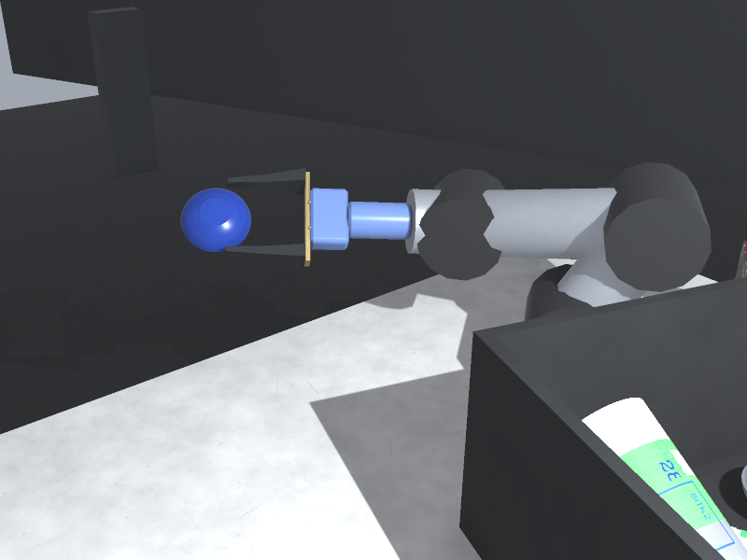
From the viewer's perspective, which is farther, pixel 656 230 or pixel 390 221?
pixel 390 221

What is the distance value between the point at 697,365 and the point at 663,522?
1.158ft

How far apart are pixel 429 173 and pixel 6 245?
5.647 feet

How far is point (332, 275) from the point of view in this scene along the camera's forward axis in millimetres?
2791

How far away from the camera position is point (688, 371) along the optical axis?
0.84 m

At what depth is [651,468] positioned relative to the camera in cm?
65.8

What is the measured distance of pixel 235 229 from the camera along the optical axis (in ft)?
3.35

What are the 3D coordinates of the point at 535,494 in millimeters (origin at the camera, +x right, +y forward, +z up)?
(128, 676, -170)

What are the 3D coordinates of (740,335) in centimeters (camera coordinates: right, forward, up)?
(36.6, 85.0, -5.5)

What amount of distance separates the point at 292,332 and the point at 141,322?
1451mm

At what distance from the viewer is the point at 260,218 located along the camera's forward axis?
3.22 m

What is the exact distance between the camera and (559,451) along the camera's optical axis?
630mm

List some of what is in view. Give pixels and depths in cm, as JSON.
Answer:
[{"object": "bowl", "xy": [216, 219], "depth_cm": 101.4}]

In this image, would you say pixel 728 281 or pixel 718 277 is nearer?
pixel 728 281

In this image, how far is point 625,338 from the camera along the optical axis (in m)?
0.79

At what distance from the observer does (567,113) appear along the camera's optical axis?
381.7 cm

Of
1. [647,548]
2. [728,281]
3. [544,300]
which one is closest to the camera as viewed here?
[647,548]

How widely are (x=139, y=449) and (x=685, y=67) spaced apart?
3.19m
